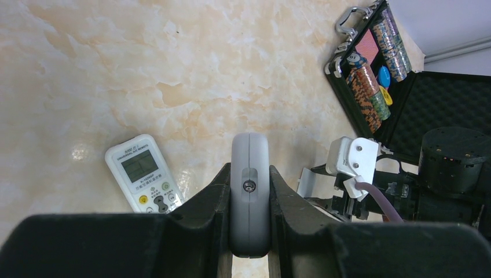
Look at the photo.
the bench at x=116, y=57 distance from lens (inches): 10
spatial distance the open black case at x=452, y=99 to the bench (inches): 27
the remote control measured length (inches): 2
